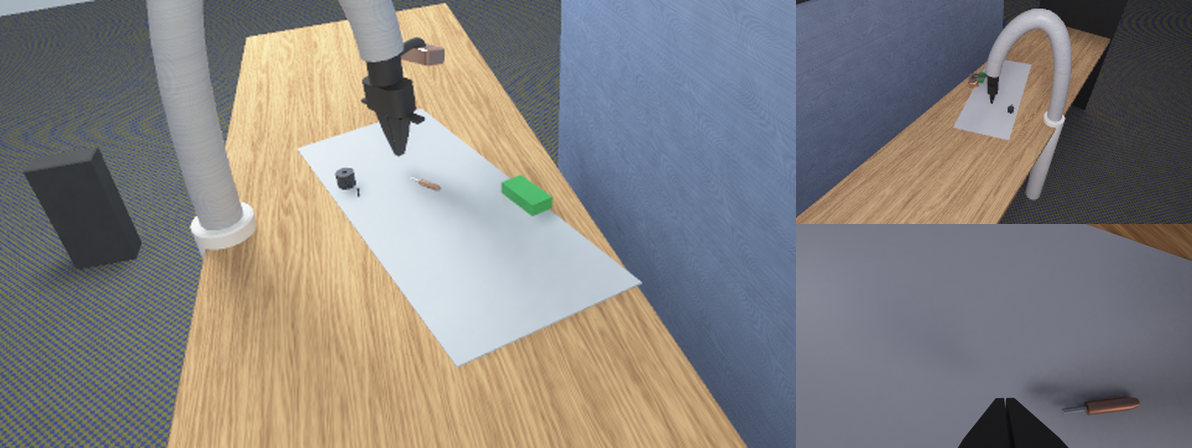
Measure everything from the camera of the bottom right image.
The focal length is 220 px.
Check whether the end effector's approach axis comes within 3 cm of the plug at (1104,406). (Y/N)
N.
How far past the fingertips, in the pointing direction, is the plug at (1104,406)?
Approximately 15 mm.
